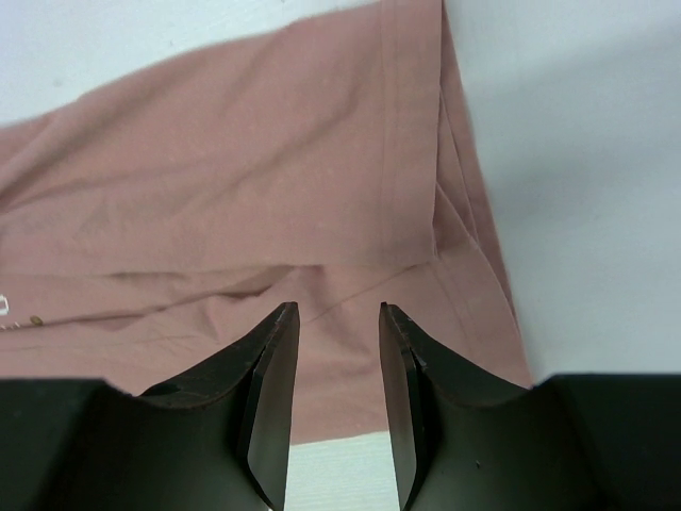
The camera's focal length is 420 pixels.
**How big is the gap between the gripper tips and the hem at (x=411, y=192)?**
My estimate: 84 mm.

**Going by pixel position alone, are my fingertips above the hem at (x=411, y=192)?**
No.

